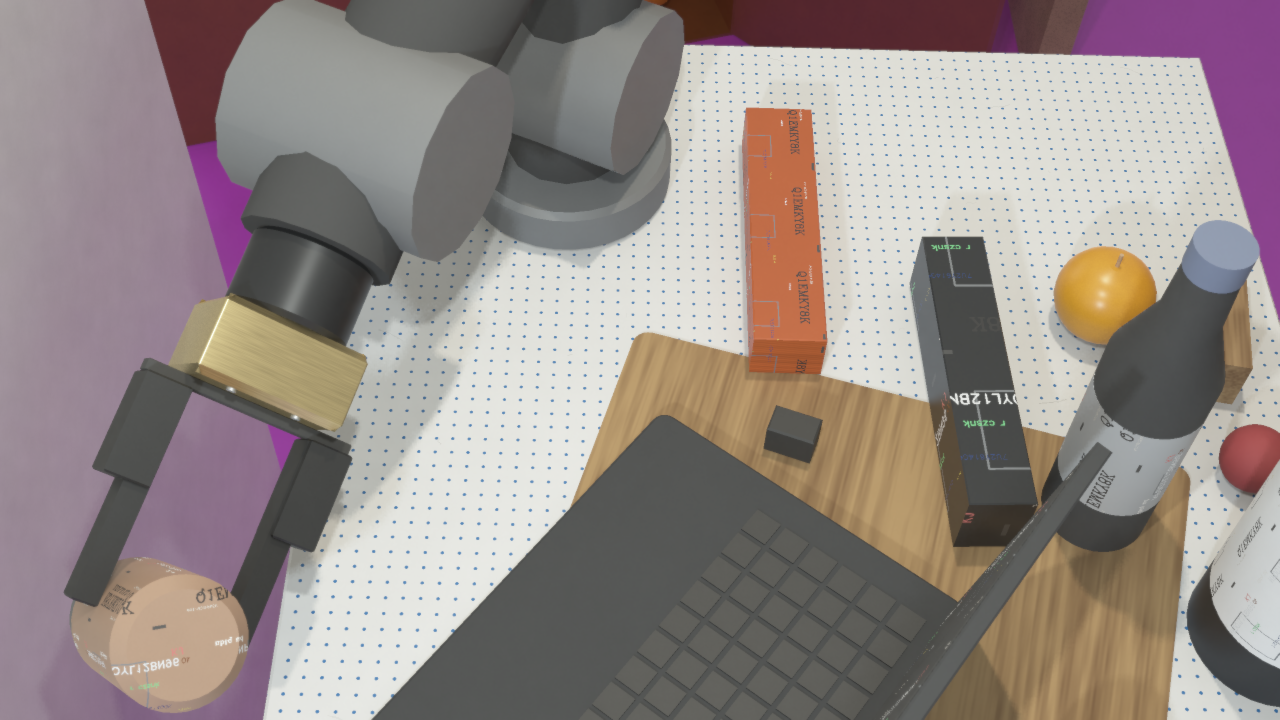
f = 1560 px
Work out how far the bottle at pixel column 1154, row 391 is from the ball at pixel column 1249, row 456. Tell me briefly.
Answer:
That's roughly 154 mm.
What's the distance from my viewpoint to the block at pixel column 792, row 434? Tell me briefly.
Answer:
The camera is 894 mm from the block at pixel column 792, row 434.
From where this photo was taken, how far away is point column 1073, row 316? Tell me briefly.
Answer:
Close to 944 mm.
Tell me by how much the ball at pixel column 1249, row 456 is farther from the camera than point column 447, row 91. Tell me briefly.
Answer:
Roughly 140 mm farther from the camera.
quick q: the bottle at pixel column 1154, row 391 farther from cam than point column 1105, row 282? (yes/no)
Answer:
no
